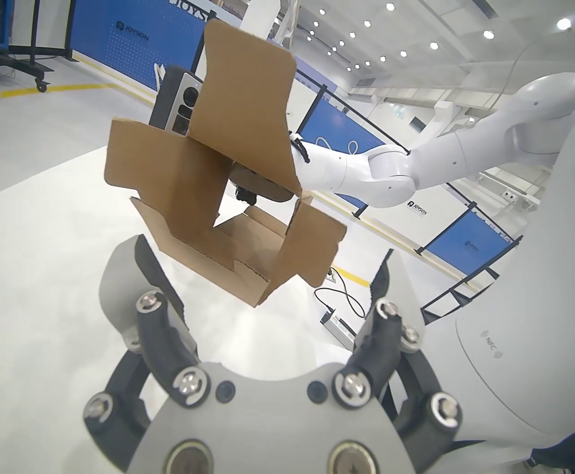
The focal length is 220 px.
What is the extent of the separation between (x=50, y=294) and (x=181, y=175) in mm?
275

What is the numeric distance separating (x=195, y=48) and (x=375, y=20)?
169.33 inches

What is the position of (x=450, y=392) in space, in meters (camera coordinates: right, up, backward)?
(0.266, -0.229, -0.301)

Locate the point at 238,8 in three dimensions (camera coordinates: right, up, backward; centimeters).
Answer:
(-63.9, 409.5, -349.7)

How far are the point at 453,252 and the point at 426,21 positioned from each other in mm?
4229

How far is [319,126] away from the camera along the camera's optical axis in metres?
2.708

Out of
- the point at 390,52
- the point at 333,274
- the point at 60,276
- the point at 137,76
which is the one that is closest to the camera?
the point at 60,276

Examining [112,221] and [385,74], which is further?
[385,74]

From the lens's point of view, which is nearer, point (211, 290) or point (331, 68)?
point (211, 290)

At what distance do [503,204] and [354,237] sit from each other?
134.08 inches

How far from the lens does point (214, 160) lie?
0.159 meters

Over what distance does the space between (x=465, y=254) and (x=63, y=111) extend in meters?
5.486

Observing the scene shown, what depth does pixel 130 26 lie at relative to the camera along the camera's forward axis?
2.159m

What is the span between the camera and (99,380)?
8.75 inches

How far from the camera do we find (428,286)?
2785 millimetres

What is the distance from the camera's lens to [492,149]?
344 millimetres

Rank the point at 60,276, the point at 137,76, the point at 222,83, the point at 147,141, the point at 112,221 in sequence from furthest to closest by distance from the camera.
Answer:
1. the point at 137,76
2. the point at 112,221
3. the point at 60,276
4. the point at 147,141
5. the point at 222,83

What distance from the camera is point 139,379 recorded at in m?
0.074

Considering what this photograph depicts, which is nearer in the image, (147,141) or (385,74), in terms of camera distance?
(147,141)

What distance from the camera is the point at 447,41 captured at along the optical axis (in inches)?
144.01

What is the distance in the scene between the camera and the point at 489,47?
3230mm

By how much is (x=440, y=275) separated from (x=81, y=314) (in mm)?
4293

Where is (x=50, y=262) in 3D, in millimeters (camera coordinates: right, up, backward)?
(-308, -30, -276)
